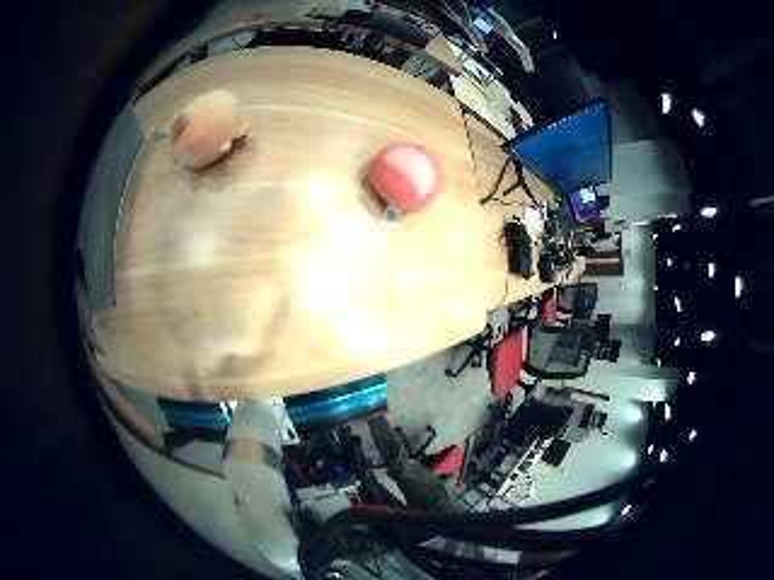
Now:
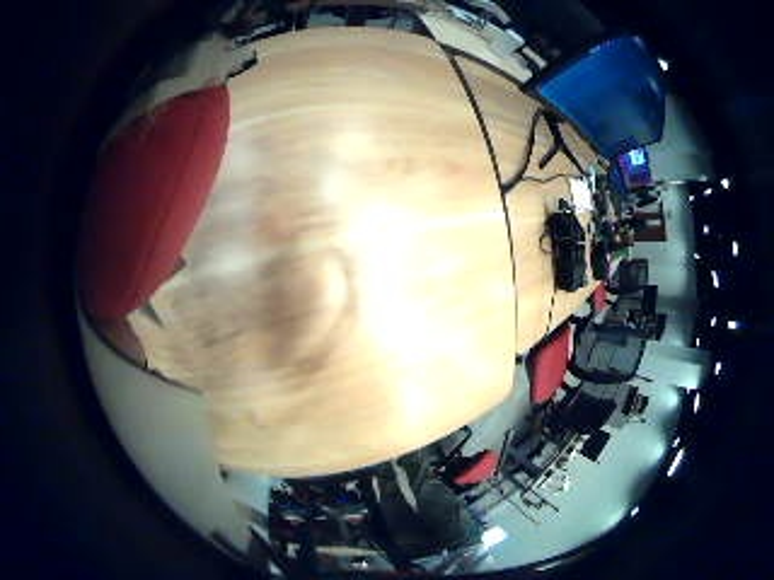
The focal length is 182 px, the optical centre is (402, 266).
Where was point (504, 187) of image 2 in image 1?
[480, 201]
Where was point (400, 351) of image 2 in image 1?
[432, 262]
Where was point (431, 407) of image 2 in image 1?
[443, 311]
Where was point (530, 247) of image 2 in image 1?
[493, 241]
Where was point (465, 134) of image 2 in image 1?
[466, 167]
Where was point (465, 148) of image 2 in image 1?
[466, 174]
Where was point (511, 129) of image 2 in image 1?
[489, 168]
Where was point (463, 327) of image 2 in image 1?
[460, 261]
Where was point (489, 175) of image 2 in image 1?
[475, 190]
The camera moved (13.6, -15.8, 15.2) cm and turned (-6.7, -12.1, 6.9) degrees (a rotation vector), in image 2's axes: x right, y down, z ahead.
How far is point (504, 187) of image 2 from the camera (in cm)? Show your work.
Same point in image 1: (480, 201)
Lens distortion: too large to triangulate
Depth by eye ~ 29.7 cm
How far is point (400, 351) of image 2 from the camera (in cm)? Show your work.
Same point in image 1: (432, 262)
Lens distortion: small
Without the rotation = (432, 262) rotated by (6.7, 12.1, -6.9) degrees = (472, 233)
Shift in y = 233 - 351 = -118 px
Pixels from centre = 233 - 266 = -33 px
Depth = (focal length * move down - pixels from centre * move ahead) / shift = (182 * (-15.8) - (-33) * 15.2) / (-118) = (-2875.6 - (-501.6)) / (-118) = -2374 / (-118) = 20.1 cm
